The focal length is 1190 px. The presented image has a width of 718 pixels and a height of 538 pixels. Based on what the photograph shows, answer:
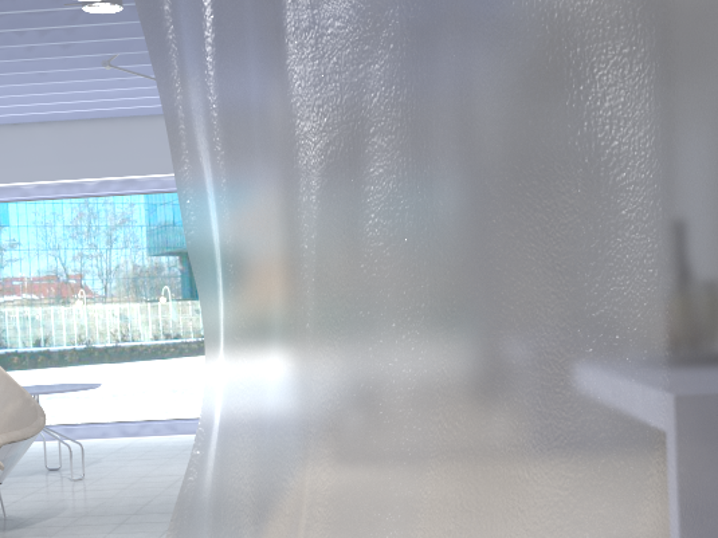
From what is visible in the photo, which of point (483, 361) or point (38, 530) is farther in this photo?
point (38, 530)

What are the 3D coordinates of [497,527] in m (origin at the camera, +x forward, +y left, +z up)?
(1.79, -0.21, -0.39)

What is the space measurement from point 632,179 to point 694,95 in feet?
0.48

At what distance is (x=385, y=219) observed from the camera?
5.87ft

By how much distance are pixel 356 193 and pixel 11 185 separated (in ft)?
26.2

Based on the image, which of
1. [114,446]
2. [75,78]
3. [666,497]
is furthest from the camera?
[114,446]

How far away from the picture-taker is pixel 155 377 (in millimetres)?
10842

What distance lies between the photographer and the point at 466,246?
1775mm

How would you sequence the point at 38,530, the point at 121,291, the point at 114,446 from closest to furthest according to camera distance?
the point at 38,530
the point at 114,446
the point at 121,291

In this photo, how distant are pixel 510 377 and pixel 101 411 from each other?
374 inches

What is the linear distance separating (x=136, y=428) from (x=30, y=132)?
2.41 meters

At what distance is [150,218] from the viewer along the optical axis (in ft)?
35.7

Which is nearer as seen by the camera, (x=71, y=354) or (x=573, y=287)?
(x=573, y=287)

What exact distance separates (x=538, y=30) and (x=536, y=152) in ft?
0.59

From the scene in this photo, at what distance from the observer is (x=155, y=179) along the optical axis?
9.25 m

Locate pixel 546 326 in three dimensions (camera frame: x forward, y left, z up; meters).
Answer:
(1.80, -0.28, -0.09)

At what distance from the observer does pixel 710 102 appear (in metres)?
1.78

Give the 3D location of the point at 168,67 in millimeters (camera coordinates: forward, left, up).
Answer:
(1868, 295, 310)

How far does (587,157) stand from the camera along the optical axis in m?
1.78

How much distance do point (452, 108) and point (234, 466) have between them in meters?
0.62

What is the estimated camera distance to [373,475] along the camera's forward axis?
5.85 ft

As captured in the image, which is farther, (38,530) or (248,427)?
(38,530)

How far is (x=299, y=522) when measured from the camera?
1802 mm
